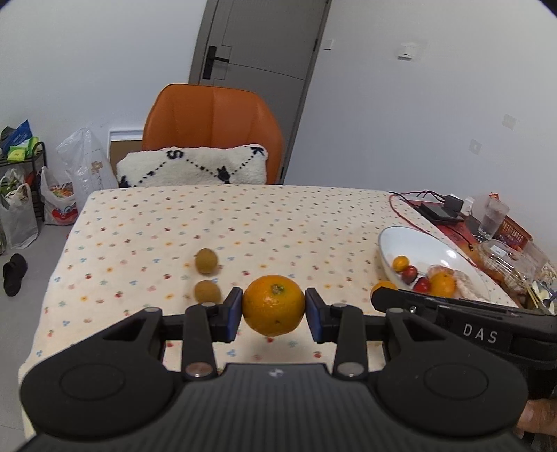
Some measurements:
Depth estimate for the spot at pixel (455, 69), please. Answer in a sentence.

From the lens, the spot at pixel (455, 69) is about 781 mm away.

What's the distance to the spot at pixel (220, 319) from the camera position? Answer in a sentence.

The z-distance from the camera to the spot at pixel (220, 319) is 103 mm.

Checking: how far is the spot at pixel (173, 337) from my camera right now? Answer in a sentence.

From where the picture was taken, the spot at pixel (173, 337) is about 93 mm away.

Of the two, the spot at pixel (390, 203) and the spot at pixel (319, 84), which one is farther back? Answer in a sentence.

Of the spot at pixel (390, 203) and the spot at pixel (319, 84), the one with the larger depth is the spot at pixel (319, 84).

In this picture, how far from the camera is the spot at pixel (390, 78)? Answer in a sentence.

Along the camera's viewing axis, the spot at pixel (390, 78) is 1128 mm out.

